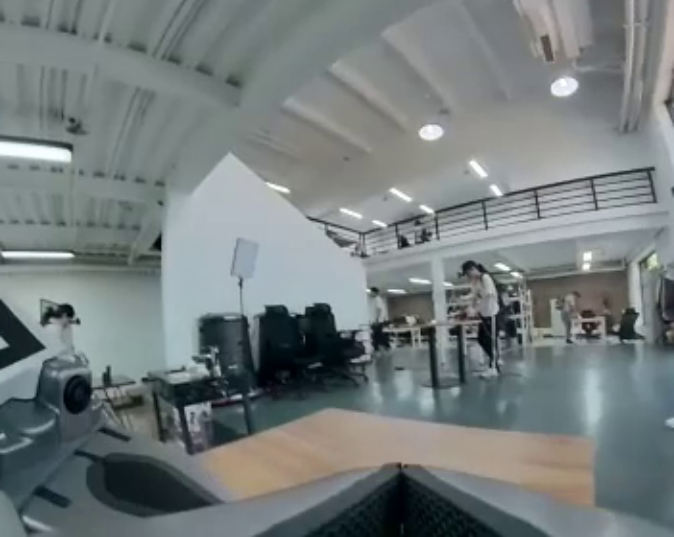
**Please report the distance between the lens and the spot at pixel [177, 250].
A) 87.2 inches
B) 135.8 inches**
B) 135.8 inches

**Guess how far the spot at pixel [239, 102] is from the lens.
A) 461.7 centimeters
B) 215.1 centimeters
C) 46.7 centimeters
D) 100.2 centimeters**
B) 215.1 centimeters

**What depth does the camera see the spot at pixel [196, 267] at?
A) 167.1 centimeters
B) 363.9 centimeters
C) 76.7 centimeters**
B) 363.9 centimeters

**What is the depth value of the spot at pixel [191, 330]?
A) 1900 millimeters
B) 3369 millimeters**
B) 3369 millimeters

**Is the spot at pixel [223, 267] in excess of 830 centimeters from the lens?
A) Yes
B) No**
B) No

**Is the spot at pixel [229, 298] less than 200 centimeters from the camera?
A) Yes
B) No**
B) No

